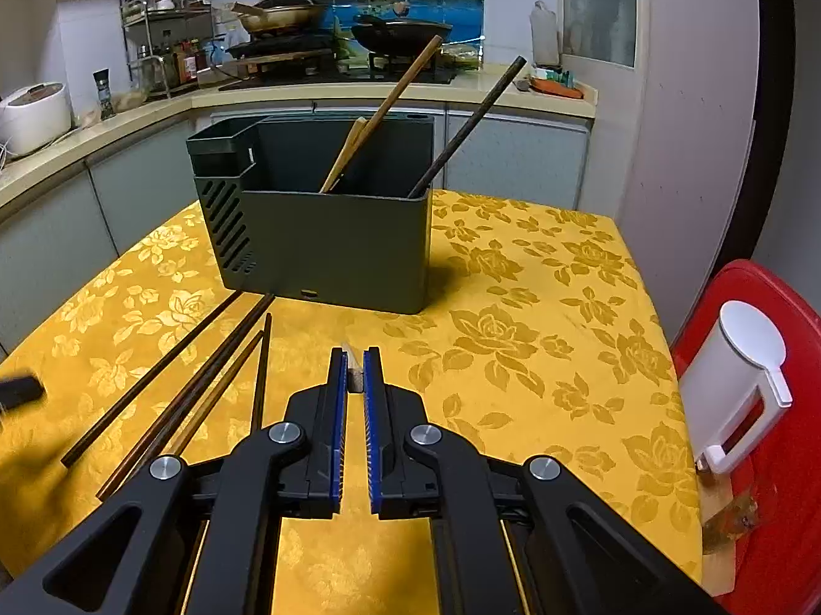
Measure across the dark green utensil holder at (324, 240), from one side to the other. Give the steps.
Physical size ≈ 17.3 cm
Edges: (304, 300), (312, 113)
Size in pixels = √((312 - 304)² + (300 - 113)²) = 187 px
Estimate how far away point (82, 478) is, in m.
0.196
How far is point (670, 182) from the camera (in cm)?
55.1
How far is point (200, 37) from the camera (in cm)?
129.6
